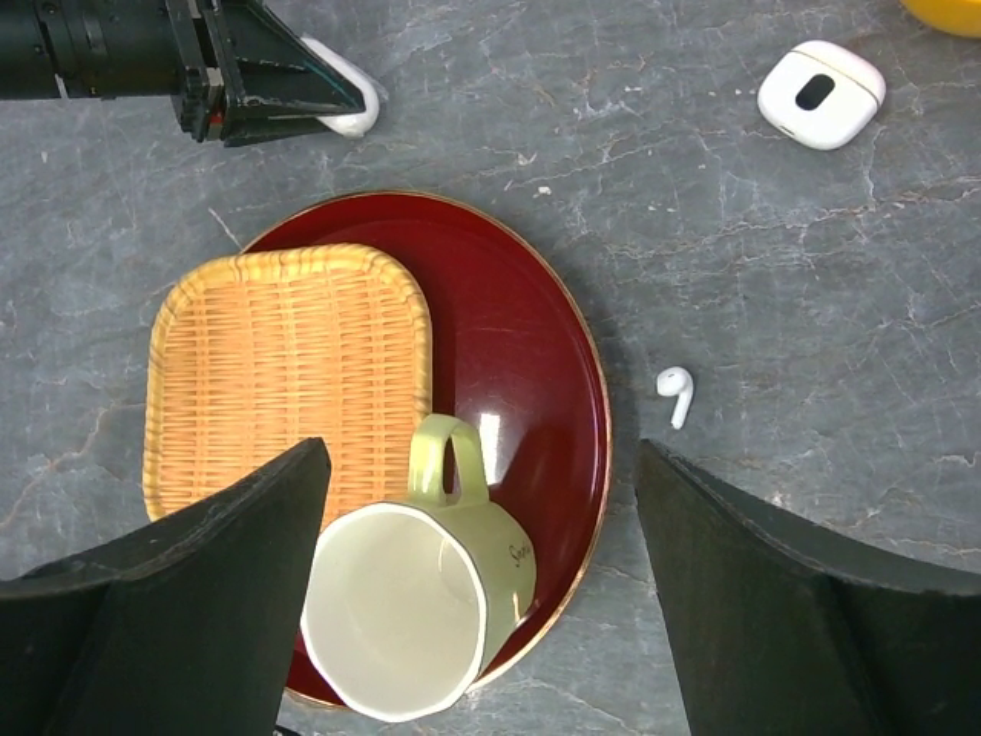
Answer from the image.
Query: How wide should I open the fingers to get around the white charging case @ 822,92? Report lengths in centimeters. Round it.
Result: Approx. 5 centimeters.
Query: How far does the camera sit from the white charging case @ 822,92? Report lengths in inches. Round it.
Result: Approx. 11 inches.
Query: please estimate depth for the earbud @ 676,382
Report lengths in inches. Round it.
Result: Approx. 12 inches.
